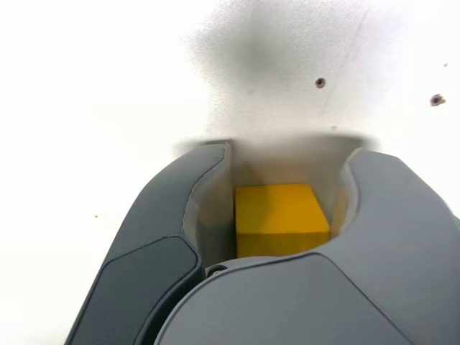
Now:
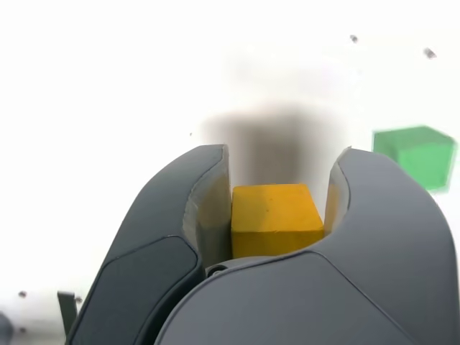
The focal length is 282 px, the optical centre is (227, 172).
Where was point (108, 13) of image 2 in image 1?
out of view
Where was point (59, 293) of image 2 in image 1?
out of view
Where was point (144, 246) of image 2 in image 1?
on the gripper
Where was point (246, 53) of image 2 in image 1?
[161, 122]
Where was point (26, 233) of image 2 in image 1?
out of view
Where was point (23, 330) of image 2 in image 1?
out of view
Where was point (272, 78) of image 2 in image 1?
hidden
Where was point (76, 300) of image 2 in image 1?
out of view
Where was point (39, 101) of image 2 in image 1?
out of view
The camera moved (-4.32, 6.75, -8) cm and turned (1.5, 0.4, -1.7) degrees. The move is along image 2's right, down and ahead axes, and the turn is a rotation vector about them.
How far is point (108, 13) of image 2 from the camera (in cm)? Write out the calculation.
Match in image 1: out of view, so can't triangulate
Depth ≈ 19.5 cm
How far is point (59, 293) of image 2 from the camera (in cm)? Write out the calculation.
Match in image 1: out of view, so can't triangulate
Depth ≈ 32.0 cm
